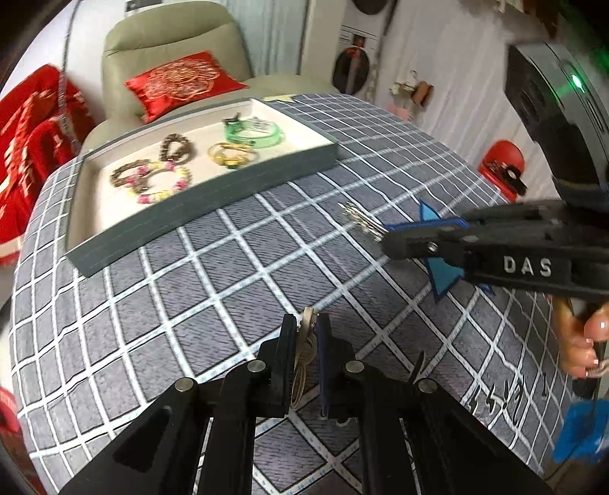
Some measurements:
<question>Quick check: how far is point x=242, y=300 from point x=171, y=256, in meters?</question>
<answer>It's about 0.070 m.</answer>
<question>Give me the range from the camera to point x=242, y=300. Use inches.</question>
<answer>5.9 in.</answer>
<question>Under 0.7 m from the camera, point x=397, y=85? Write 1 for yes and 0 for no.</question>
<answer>0</answer>
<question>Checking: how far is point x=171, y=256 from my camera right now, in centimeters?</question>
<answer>I'd say 16.2 cm.</answer>
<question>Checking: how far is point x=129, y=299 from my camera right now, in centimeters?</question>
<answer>It's roughly 13.6 cm from the lens.</answer>
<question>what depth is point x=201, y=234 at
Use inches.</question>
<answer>Its depth is about 7.0 in.</answer>
